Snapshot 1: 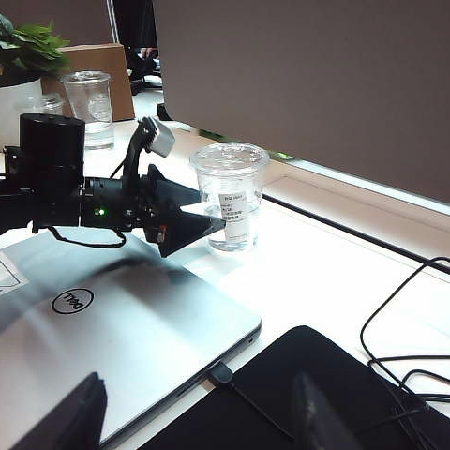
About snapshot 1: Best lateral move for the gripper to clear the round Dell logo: right.
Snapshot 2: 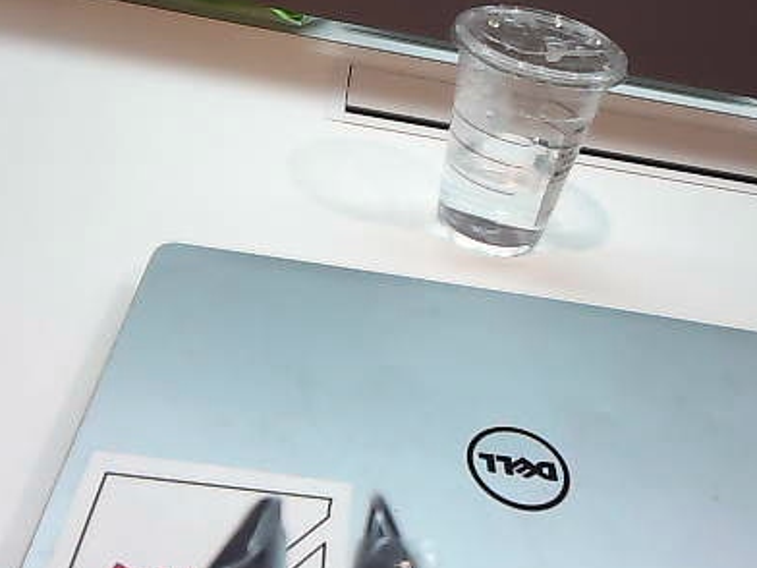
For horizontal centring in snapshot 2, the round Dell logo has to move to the left.
